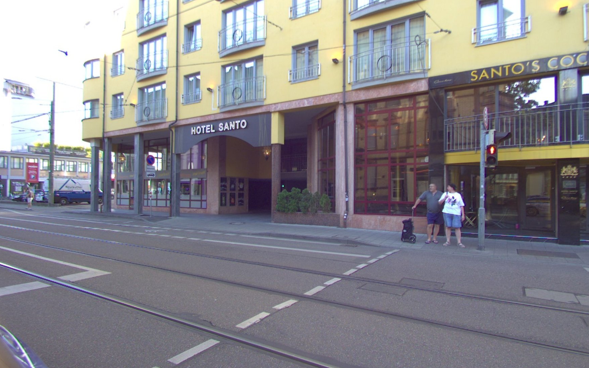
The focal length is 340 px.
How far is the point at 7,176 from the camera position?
4559 centimetres

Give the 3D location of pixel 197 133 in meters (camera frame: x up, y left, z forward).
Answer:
(2.59, 5.14, 17.67)

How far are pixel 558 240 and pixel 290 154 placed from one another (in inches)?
624

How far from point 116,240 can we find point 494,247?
433 inches

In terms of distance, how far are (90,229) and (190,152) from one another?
954cm

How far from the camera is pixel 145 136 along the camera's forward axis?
22.5 m

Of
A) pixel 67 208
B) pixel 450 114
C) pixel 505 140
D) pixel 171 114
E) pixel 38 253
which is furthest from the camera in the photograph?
pixel 67 208

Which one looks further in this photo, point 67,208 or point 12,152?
point 12,152

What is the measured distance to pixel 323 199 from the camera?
1393 cm

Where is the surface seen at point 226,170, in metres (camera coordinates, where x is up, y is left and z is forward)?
(0.83, 4.35, 21.43)

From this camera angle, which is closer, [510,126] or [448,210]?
[448,210]

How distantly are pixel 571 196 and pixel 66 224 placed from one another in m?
19.8

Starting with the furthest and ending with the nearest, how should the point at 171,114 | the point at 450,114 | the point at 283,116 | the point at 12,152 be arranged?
the point at 12,152 → the point at 171,114 → the point at 283,116 → the point at 450,114

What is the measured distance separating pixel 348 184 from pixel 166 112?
11.7m

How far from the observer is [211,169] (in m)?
21.1

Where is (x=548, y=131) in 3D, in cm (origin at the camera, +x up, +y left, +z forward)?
(151, -758, 1013)

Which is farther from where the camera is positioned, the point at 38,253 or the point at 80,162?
the point at 80,162

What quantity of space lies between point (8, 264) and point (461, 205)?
1089 cm

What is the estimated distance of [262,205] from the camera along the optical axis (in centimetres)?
3173

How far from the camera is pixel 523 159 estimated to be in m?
10.5

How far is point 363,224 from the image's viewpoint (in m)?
12.8

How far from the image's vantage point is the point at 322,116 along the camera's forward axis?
1566cm

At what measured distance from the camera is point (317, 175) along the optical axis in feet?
53.4
